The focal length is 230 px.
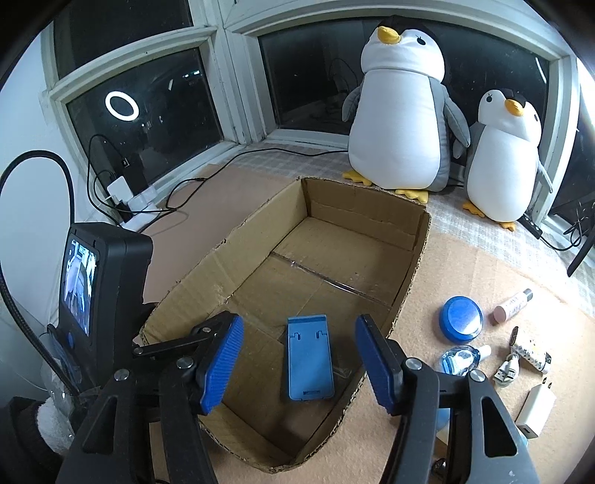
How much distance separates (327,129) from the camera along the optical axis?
499 millimetres

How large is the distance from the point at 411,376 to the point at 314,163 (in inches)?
17.41

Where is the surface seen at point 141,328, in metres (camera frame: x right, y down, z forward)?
(-0.137, 0.061, 0.159)

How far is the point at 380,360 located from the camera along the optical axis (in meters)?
0.077

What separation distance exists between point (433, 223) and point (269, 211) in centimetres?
22.5

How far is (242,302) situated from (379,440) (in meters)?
0.191

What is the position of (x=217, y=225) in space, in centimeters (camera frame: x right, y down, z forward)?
(-12.8, -5.3, 34.6)

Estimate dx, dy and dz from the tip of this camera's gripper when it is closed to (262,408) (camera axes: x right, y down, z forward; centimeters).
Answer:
(-3.1, 8.9, 3.2)

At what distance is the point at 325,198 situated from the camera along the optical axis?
0.285 metres

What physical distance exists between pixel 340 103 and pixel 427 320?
0.468 metres

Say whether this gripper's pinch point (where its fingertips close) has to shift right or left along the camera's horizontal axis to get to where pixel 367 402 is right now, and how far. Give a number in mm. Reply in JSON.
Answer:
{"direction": "right", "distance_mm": 56}

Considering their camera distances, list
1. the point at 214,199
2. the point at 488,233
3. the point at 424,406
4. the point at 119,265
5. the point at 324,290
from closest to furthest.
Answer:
the point at 424,406
the point at 119,265
the point at 324,290
the point at 488,233
the point at 214,199

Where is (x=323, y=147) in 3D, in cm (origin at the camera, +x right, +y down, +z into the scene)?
(5.8, -25.3, 48.3)

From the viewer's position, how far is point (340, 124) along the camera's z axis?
46.5 centimetres

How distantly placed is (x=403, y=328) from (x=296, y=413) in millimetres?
124

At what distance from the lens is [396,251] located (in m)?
0.248

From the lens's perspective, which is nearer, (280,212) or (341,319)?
(341,319)

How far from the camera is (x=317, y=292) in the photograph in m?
0.233

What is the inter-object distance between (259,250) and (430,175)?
10.56 inches

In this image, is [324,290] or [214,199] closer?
[324,290]

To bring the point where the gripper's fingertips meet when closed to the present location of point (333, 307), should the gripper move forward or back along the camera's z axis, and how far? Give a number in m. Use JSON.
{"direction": "forward", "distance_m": 0.089}

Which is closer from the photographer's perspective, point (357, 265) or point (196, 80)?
point (357, 265)

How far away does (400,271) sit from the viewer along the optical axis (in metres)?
0.229

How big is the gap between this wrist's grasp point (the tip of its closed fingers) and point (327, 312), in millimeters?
91

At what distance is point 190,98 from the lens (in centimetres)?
43.4

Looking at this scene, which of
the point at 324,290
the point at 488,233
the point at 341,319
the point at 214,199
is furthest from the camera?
the point at 214,199

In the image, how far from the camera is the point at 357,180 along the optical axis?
14.43 inches
